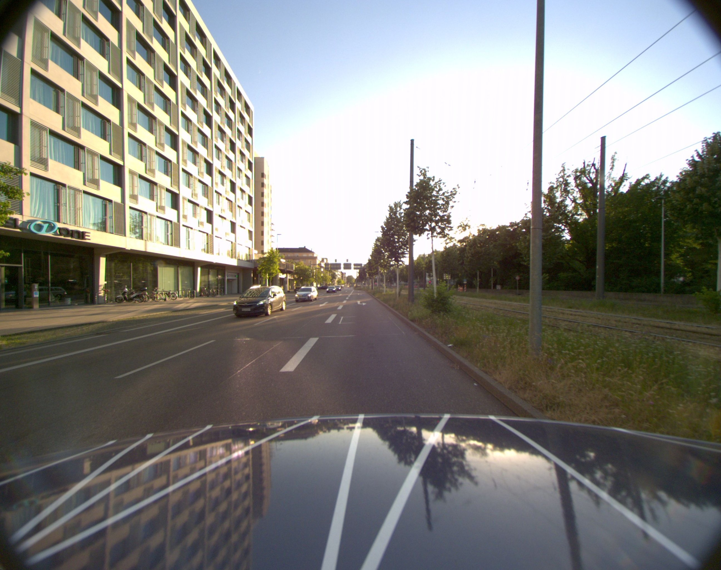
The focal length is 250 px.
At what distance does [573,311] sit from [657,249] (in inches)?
785

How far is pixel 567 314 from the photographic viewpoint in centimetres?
1177

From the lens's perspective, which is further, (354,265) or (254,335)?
(354,265)

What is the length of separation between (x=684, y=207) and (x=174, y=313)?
25.7m

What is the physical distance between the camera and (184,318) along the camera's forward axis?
46.9ft

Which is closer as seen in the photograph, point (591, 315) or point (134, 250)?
point (591, 315)

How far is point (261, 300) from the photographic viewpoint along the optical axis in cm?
1351

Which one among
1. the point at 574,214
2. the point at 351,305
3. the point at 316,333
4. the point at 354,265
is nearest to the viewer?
the point at 316,333

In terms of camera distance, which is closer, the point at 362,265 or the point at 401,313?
the point at 401,313

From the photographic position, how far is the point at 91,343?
27.9ft

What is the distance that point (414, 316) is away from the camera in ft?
31.3

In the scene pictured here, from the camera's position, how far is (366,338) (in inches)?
308

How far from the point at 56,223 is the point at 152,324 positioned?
33.9 ft

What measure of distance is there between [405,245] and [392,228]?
5.79 feet

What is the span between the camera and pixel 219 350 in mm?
6939

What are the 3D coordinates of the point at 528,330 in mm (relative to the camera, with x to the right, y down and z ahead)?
(4955, 1261, 7534)

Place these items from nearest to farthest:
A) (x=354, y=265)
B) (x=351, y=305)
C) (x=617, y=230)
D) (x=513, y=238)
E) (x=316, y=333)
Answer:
1. (x=316, y=333)
2. (x=351, y=305)
3. (x=617, y=230)
4. (x=513, y=238)
5. (x=354, y=265)

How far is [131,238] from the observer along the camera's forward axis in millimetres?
19801

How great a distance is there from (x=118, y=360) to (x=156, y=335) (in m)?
3.49

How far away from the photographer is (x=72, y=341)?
8.72 m

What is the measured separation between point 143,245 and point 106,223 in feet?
9.31

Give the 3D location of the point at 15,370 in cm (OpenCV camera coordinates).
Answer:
(-785, 186, 573)

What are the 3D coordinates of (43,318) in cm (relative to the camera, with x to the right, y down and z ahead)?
(-1576, 150, 1254)
